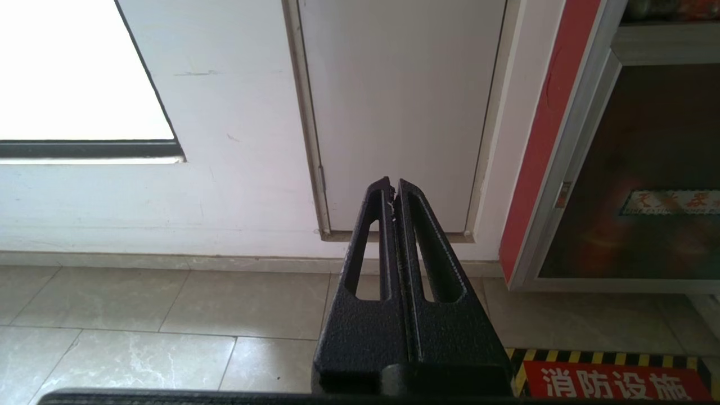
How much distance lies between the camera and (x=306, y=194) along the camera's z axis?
124.1 cm

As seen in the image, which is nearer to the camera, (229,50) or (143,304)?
(229,50)

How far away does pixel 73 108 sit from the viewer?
1184 millimetres

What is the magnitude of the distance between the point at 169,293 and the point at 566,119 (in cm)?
147.1

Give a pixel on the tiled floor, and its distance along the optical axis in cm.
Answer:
[169, 304], 141.2 cm

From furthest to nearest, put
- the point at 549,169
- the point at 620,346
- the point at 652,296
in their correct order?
the point at 652,296 > the point at 620,346 > the point at 549,169

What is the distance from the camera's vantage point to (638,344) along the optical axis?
3.915 ft

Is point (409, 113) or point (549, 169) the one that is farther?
point (409, 113)

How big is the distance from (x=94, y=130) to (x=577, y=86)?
4.680ft

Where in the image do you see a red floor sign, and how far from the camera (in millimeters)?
(613, 382), 1111 millimeters

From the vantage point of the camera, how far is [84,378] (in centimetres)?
122.7

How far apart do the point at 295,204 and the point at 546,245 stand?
2.621 feet

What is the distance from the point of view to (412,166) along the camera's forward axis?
1.177 metres

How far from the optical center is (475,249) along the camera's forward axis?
4.416ft

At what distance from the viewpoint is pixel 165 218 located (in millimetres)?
1362

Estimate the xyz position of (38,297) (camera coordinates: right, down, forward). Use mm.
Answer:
(-1311, 369, 1489)

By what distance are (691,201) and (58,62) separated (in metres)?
1.797

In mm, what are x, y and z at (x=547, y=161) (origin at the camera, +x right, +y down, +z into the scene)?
(462, -113, 919)

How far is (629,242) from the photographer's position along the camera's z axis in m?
1.038
